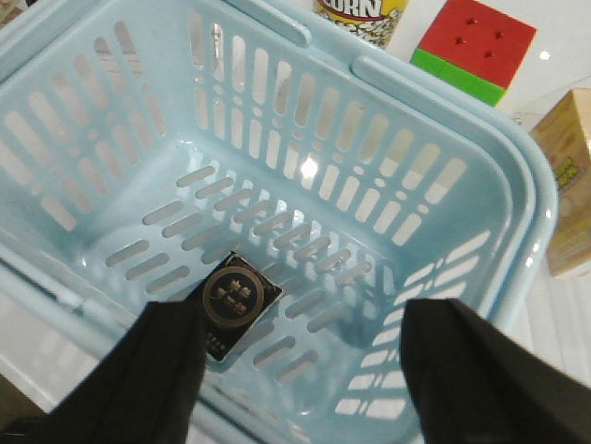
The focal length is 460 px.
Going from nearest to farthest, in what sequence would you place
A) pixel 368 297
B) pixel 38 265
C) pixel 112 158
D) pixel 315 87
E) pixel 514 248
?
pixel 38 265, pixel 514 248, pixel 315 87, pixel 112 158, pixel 368 297

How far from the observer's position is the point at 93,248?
0.397 metres

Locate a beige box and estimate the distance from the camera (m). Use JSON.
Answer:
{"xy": [571, 175], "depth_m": 0.406}

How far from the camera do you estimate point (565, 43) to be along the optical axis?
0.557 metres

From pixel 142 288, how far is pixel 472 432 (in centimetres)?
35.1

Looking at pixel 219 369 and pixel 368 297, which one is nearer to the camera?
pixel 219 369

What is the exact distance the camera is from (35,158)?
1.000 feet

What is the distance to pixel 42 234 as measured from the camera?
0.347 meters

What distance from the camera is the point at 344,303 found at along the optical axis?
0.400m

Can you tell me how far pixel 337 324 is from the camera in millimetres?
392

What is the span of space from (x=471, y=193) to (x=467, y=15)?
226 mm

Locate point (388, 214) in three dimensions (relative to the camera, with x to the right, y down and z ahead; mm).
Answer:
(76, -6, 379)

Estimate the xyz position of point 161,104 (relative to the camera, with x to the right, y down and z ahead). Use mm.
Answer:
(-114, -100, 390)

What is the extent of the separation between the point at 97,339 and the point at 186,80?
24.6 cm

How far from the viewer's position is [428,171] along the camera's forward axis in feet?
1.029

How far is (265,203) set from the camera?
431mm

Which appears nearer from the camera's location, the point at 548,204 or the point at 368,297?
the point at 548,204

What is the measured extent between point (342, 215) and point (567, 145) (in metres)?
0.209

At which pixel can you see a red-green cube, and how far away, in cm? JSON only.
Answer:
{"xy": [473, 44], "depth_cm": 41.9}

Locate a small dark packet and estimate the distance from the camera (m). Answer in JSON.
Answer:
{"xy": [234, 300], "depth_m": 0.368}
